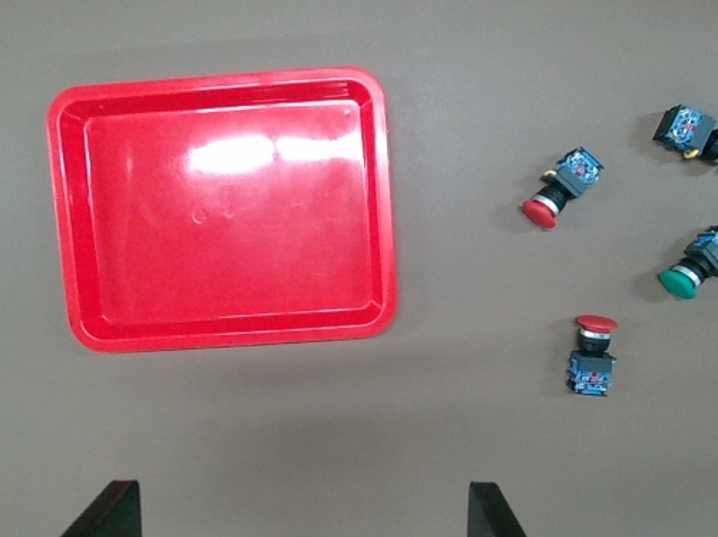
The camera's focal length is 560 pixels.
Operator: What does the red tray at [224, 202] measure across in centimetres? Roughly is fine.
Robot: I'd estimate 33 cm.
